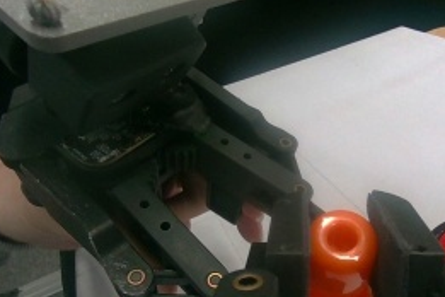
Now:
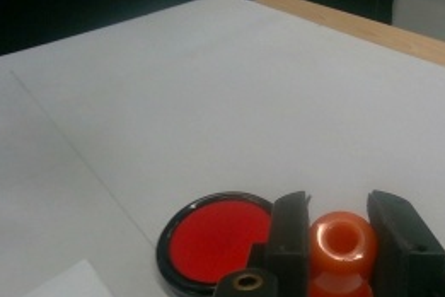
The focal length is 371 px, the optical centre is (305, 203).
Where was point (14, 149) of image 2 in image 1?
hidden
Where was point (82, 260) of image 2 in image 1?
hidden
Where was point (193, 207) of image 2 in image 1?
out of view
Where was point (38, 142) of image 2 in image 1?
hidden
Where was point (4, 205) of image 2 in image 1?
hidden
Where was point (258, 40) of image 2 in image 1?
out of view
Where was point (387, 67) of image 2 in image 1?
out of view
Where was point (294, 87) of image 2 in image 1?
out of view
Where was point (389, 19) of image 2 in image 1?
out of view
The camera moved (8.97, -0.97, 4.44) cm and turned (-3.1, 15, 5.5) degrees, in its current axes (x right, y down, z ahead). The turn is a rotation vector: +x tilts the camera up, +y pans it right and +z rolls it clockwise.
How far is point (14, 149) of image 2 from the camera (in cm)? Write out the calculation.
Same point in image 1: hidden, so can't triangulate
Depth by eye ≈ 27.7 cm
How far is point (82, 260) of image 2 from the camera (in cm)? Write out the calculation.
Same point in image 1: hidden, so can't triangulate
Depth by eye ≈ 20.0 cm
